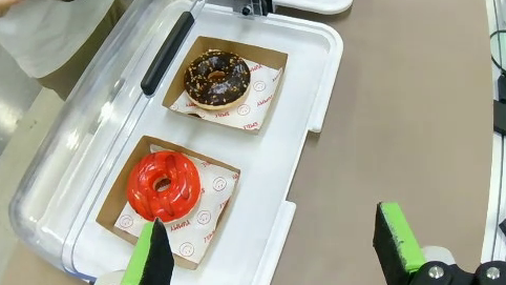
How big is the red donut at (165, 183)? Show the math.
Real span ≈ 9.1 cm
Edges: (138, 213), (191, 160)
Apparent span = sqrt((191 - 138)^2 + (213 - 160)^2) = 75 px
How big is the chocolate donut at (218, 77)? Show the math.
Real span ≈ 9.4 cm
Edges: (194, 102), (240, 57)
Apparent span = sqrt((240 - 194)^2 + (102 - 57)^2) = 64 px
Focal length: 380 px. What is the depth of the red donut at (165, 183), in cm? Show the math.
Depth = focal length * real span / apparent span = 380 * 9.1 / 75 = 46.1 cm
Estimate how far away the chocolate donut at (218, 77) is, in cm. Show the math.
Depth = focal length * real span / apparent span = 380 * 9.4 / 64 = 55.8 cm
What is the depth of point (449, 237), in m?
0.40
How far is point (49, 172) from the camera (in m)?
0.31
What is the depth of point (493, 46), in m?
0.71
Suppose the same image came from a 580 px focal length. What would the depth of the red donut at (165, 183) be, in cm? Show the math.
Depth = focal length * real span / apparent span = 580 * 9.1 / 75 = 70.4 cm
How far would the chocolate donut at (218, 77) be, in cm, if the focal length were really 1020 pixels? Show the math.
Depth = focal length * real span / apparent span = 1020 * 9.4 / 64 = 149.8 cm
